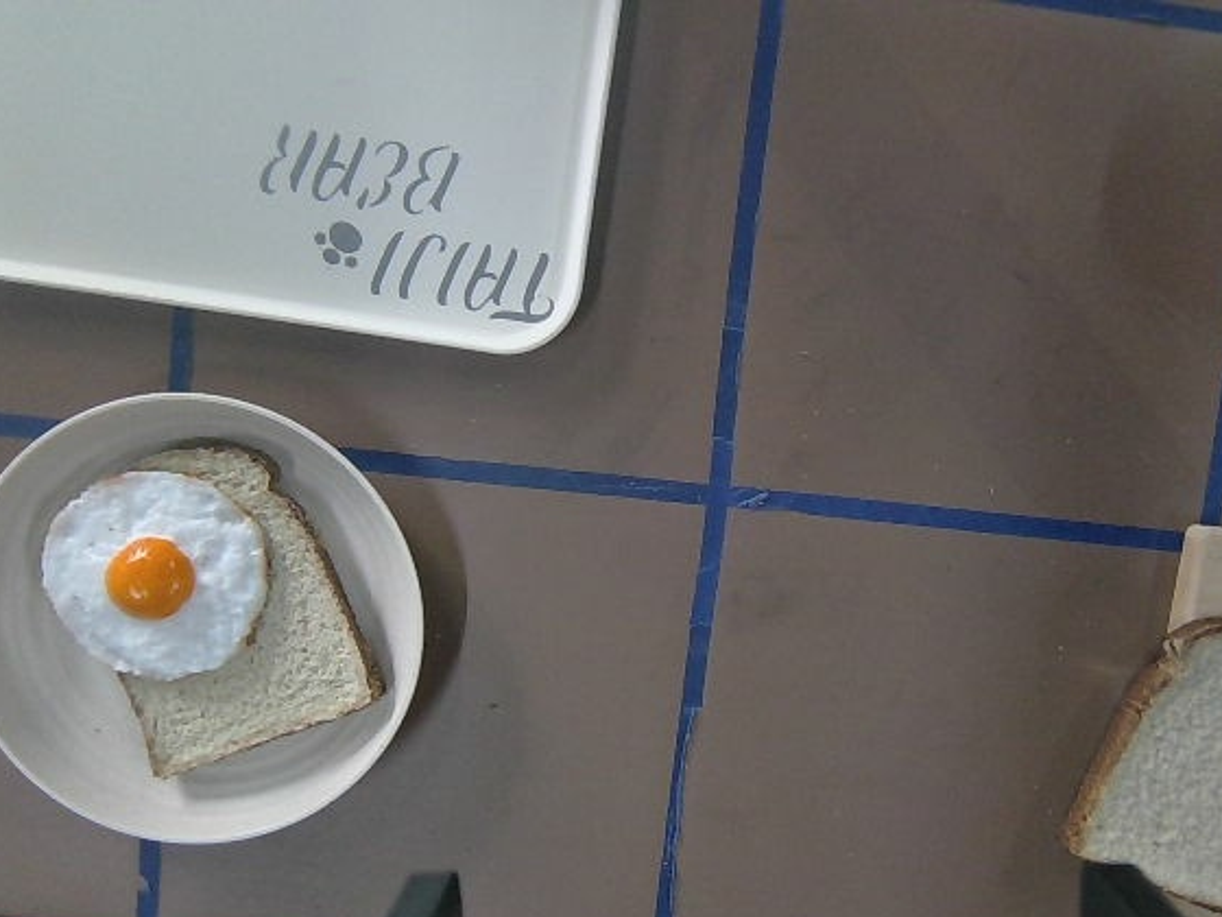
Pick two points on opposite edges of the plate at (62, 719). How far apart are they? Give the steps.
Actual span ≈ 20.0 cm
Edges: (205, 396), (205, 841)
Apparent span = 841 - 396 = 445 px
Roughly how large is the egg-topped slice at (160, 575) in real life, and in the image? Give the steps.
Actual span ≈ 9.5 cm
Edges: (42, 575), (267, 575)
Apparent span = 267 - 42 = 225 px
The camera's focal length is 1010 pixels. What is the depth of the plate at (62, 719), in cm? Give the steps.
Depth = focal length · actual span / apparent span = 1010 · 20.0 / 445 = 45.4 cm
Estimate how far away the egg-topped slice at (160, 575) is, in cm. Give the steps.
Depth = focal length · actual span / apparent span = 1010 · 9.5 / 225 = 42.6 cm
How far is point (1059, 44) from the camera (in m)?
0.455
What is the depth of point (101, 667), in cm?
46.0
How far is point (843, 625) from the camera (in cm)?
48.0
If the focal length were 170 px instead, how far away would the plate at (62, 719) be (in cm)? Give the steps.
Depth = focal length · actual span / apparent span = 170 · 20.0 / 445 = 7.6 cm
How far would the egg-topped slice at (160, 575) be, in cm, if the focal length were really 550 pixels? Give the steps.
Depth = focal length · actual span / apparent span = 550 · 9.5 / 225 = 23.2 cm
